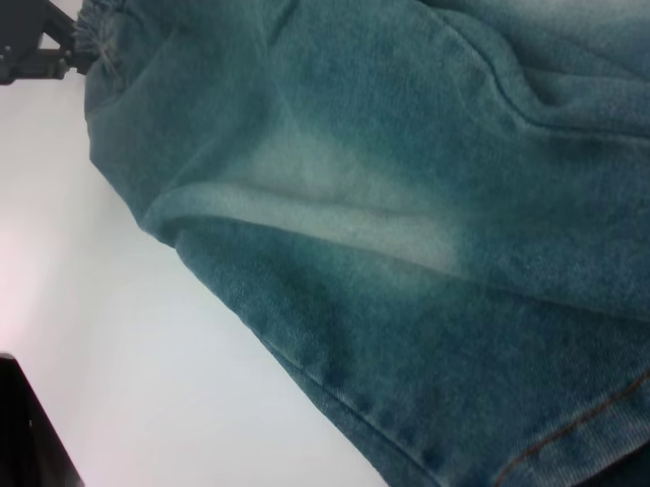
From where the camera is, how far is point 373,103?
0.26 meters

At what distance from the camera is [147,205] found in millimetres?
345

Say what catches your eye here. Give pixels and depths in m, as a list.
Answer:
- bench (153, 356): 0.327 m
- folded leg (335, 375): 0.239 m

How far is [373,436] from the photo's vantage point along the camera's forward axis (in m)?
0.23

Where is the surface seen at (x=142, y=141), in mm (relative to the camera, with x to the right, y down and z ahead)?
(-114, -63, 376)

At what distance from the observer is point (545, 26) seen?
247 mm

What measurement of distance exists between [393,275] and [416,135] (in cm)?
5.7

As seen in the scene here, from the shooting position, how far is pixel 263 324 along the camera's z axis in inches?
10.46

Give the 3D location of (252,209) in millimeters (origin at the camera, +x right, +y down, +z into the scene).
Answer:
(-35, -16, 274)

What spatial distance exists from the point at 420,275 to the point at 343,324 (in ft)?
0.12

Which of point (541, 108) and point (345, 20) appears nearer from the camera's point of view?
point (541, 108)

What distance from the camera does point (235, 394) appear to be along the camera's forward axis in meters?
0.28

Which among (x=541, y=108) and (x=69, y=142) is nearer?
(x=541, y=108)

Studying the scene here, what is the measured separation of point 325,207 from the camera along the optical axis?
24.2cm

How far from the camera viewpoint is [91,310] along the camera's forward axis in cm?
37.8

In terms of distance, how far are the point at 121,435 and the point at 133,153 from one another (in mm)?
163

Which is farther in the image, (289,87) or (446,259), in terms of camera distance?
(289,87)

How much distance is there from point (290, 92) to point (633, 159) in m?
0.17
